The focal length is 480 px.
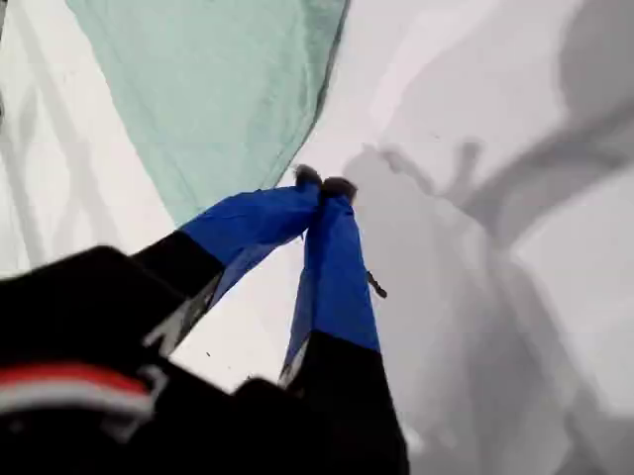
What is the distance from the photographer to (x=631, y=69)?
13.3 centimetres
